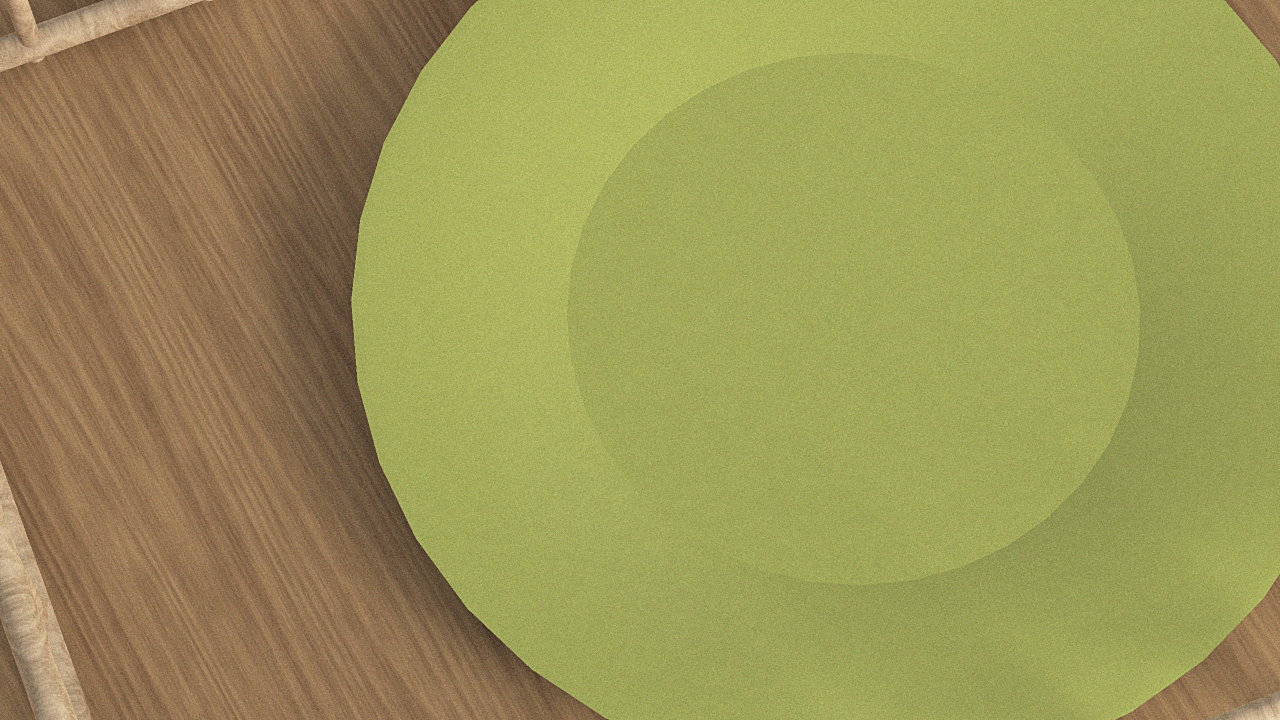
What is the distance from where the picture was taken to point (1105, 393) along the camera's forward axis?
3.087 ft

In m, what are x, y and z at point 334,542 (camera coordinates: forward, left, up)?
(0.934, 0.072, -0.043)

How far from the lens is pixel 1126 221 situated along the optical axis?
3.138 ft

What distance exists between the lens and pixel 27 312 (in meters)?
0.956

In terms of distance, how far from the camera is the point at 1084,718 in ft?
2.954

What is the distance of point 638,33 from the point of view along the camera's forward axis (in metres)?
0.970

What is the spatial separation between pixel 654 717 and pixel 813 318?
0.110 meters

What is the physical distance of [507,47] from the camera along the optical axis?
965mm

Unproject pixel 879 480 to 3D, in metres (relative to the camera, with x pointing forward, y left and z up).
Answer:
(0.934, -0.057, -0.028)

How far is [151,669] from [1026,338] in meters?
0.222

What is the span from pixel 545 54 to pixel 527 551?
0.128 m

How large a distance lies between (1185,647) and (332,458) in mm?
206

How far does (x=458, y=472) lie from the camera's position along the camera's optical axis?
926 millimetres

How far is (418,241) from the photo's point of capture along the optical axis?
0.947 metres
